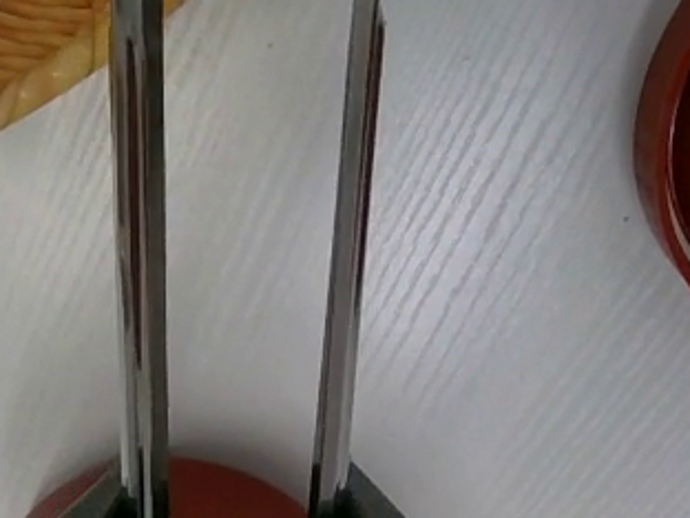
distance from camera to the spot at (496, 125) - 8.5 inches
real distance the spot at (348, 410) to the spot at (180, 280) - 2.5 inches
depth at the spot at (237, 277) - 9.1 inches
